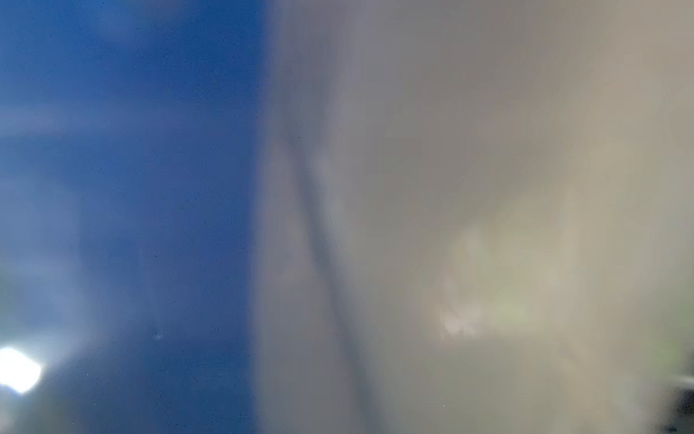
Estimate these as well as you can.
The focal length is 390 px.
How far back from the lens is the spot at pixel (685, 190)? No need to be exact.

roughly 13 cm

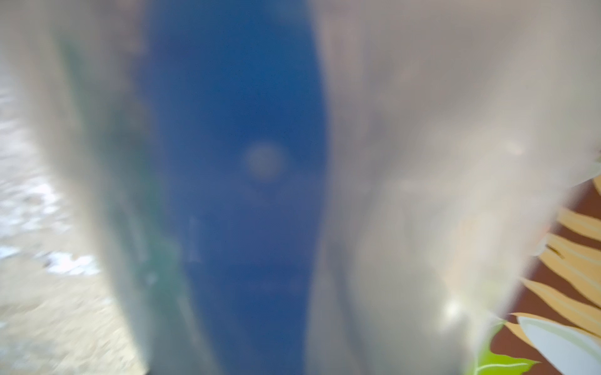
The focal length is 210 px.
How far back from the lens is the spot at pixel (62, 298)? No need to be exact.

roughly 9 cm

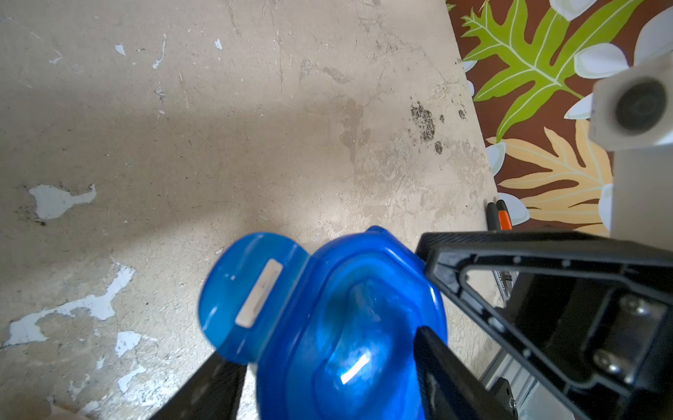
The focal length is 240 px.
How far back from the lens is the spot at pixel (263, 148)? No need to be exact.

roughly 22 cm

